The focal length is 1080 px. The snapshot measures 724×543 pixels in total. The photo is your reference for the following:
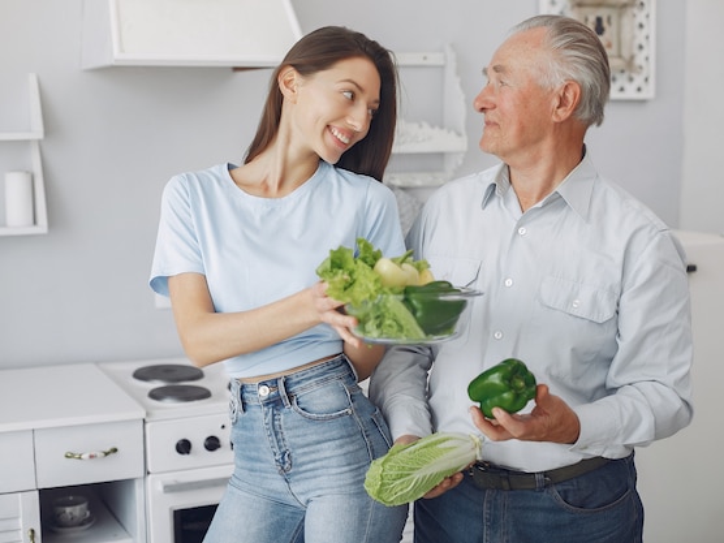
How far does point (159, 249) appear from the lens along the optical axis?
1.85 metres

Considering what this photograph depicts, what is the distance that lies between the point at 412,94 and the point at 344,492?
2103mm

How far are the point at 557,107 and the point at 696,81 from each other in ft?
7.96

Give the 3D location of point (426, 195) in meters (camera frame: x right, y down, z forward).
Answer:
(0.22, -0.26, 3.71)

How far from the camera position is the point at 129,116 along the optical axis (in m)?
3.30

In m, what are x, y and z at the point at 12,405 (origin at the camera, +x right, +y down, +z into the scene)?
(-0.91, 0.35, 2.83)

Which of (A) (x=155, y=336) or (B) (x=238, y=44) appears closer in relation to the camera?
(B) (x=238, y=44)

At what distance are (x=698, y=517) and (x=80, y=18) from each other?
267 centimetres

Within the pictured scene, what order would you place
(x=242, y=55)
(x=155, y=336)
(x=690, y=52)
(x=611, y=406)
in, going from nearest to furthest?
(x=611, y=406) → (x=242, y=55) → (x=155, y=336) → (x=690, y=52)

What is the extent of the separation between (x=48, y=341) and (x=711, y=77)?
263 centimetres

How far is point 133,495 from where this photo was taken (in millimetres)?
2879

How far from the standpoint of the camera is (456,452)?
1808 mm

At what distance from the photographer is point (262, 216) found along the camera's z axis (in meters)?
1.85

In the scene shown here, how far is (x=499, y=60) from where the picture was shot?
6.39 feet

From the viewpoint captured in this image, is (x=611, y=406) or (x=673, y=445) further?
(x=673, y=445)

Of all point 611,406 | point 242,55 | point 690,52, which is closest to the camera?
point 611,406

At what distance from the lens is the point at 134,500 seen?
2.87 m

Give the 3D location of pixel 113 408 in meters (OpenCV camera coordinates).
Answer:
(-0.64, 0.35, 2.80)

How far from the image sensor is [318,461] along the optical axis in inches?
69.9

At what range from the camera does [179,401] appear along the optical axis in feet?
9.56

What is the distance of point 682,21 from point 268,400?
2879mm

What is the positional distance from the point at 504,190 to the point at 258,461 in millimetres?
665
